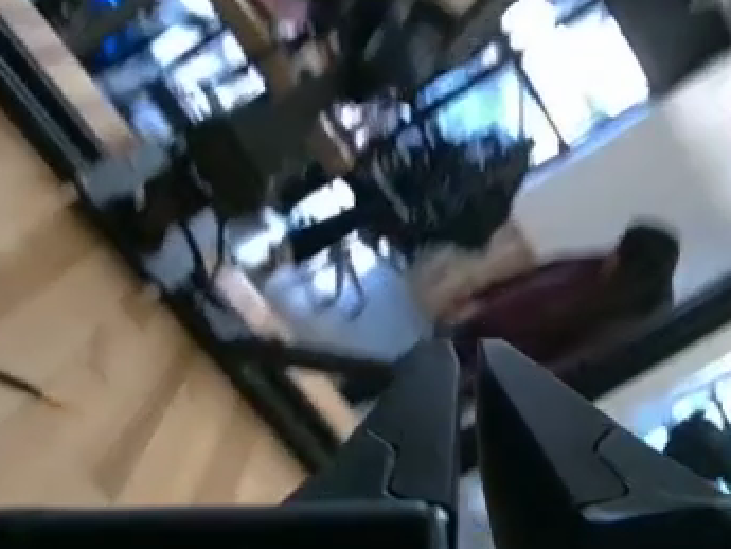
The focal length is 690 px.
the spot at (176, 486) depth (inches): 20
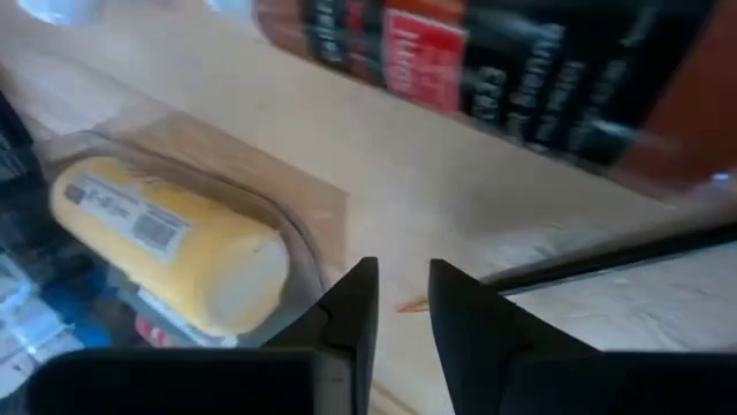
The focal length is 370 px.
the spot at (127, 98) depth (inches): 8
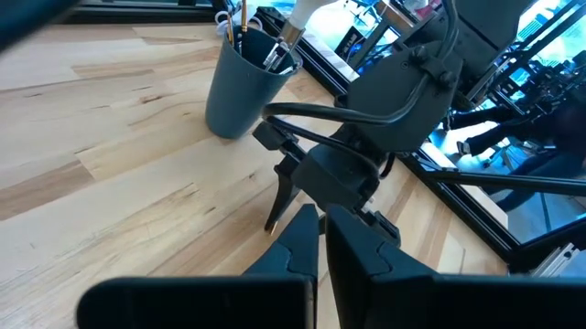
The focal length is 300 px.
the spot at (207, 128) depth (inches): 15
